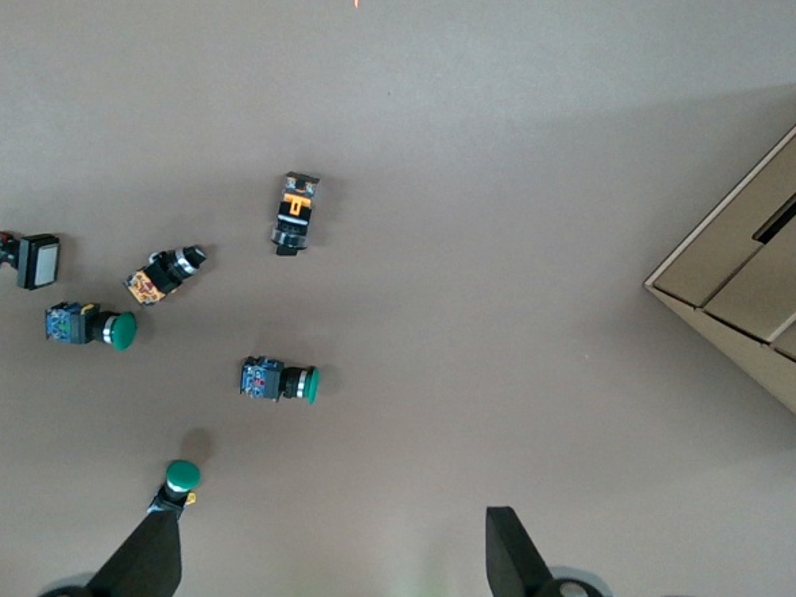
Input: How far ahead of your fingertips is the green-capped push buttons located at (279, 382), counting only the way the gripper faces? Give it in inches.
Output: 14.8 in
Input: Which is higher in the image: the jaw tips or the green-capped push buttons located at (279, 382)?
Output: The green-capped push buttons located at (279, 382)
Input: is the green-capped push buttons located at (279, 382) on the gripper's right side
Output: No
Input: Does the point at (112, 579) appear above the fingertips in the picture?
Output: No
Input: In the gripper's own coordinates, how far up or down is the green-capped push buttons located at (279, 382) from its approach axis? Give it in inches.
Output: Down 1.7 in
